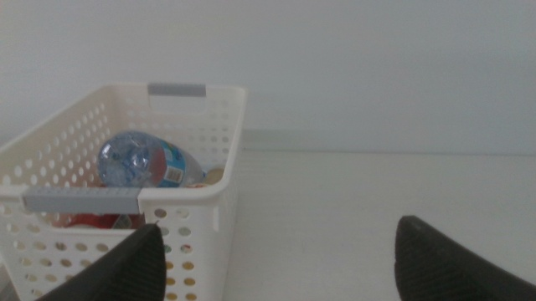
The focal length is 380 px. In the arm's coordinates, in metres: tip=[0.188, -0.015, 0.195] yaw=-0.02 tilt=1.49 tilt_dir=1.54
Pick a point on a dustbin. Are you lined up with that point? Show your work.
Dustbin: pixel (188, 196)
Going straight down, the gripper lands: below the image
Error right in the image ~ -0.052 m
Error up in the image ~ 0.119 m
Image right, in the arm's axes = (cos(yaw), sin(yaw)) = (cos(-0.02), sin(-0.02)) = (1.000, -0.020)
Image up, in the arm's axes = (-sin(yaw), cos(yaw)) = (0.020, 1.000)
Move = error right * image right + error up * image up = -0.052 * (1.000, -0.020) + 0.119 * (0.020, 1.000) = (-0.050, 0.120) m
New position = tip + move = (0.188, -0.015) + (-0.050, 0.120) = (0.138, 0.105) m
Length of the move = sqrt((-0.050)**2 + 0.120**2) = 0.130 m
Lined up (within 0.02 m)? 0.130 >= 0.02, so no
